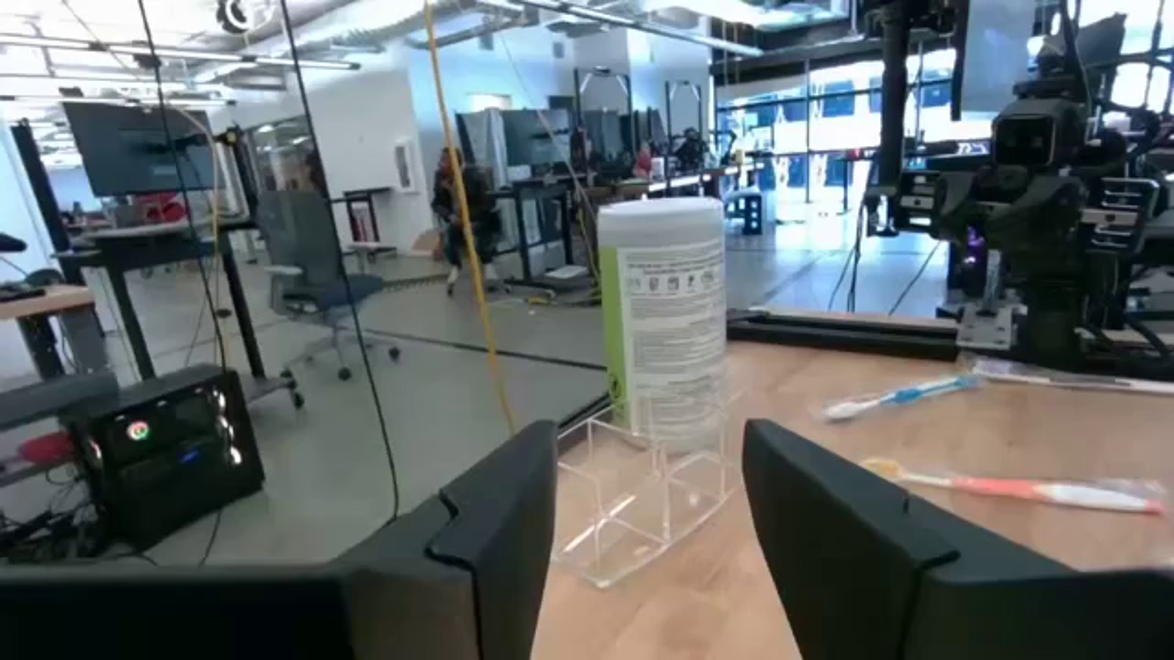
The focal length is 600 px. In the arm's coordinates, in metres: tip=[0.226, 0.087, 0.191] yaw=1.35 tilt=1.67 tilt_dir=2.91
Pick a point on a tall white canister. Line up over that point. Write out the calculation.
Tall white canister: pixel (664, 321)
Going straight down, the gripper lands: below the picture
Error right in the picture ≈ 0.042 m
Error up in the picture ≈ 0.377 m
Picture right, in the arm's axes = (cos(yaw), sin(yaw)) = (cos(1.35), sin(1.35)) = (0.219, 0.976)
Picture up, in the arm's axes = (-sin(yaw), cos(yaw)) = (-0.976, 0.219)
Move = error right × picture right + error up × picture up = 0.042 × (0.219, 0.976) + 0.377 × (-0.976, 0.219) = (-0.359, 0.124) m
Goal = tip + move = (0.226, 0.087) + (-0.359, 0.124) = (-0.133, 0.211) m
Length of the move = √((-0.359)² + 0.124²) = 0.380 m
Lined up to begin with (within 0.02 m)? 0.380 ≥ 0.02, so no
